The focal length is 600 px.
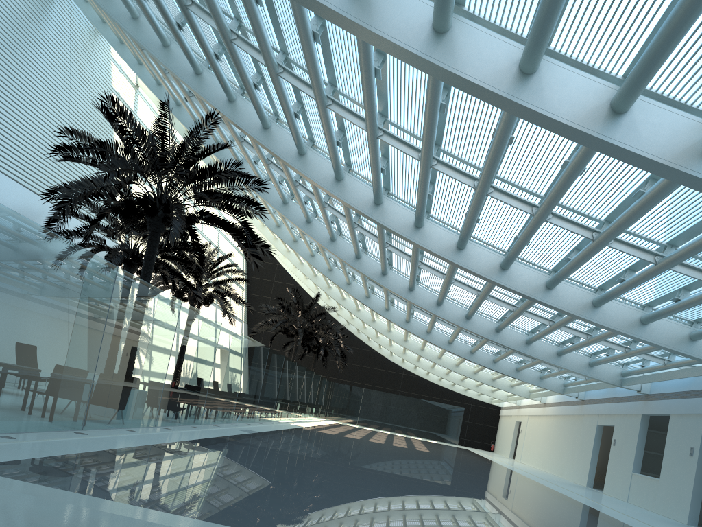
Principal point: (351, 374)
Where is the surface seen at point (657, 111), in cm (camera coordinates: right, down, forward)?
(293, -252, 571)

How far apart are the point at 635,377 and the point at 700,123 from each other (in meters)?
11.9

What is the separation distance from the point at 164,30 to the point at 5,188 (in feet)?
23.6

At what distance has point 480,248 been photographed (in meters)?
11.9

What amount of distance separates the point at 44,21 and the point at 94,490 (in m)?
19.6

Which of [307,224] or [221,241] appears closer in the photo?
[307,224]

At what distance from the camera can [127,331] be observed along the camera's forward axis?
10.3m

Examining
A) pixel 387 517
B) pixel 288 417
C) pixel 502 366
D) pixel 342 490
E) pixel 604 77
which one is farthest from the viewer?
pixel 288 417

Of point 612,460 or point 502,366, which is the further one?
point 502,366

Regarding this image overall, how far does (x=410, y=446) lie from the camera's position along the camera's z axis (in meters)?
27.2

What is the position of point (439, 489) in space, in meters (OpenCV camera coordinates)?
(1.70, 2.19, 11.43)

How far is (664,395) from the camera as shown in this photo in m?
16.4

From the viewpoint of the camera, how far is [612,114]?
5.75 meters

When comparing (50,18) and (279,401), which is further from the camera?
(279,401)

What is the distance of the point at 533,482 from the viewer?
19102mm

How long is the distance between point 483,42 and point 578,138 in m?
1.34

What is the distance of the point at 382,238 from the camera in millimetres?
14453

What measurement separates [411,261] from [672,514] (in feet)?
29.3

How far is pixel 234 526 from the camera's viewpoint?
520 centimetres

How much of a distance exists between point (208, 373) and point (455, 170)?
8299 millimetres

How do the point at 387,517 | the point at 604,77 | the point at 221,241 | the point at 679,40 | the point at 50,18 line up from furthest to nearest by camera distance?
the point at 221,241 → the point at 50,18 → the point at 387,517 → the point at 604,77 → the point at 679,40

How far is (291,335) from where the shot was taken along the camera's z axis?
103 ft

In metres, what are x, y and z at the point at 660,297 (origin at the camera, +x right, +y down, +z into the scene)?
(5.69, -1.42, 10.99)
